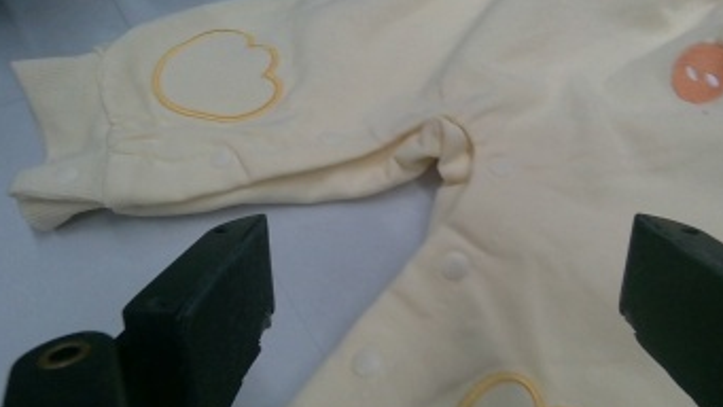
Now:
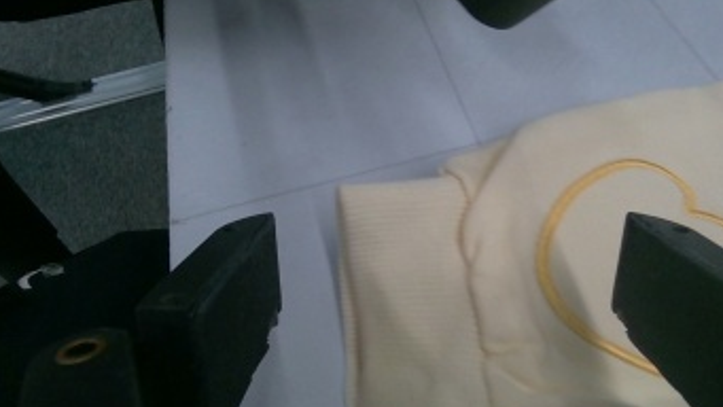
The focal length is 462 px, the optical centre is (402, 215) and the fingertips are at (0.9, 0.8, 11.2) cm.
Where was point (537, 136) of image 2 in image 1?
[144, 30]
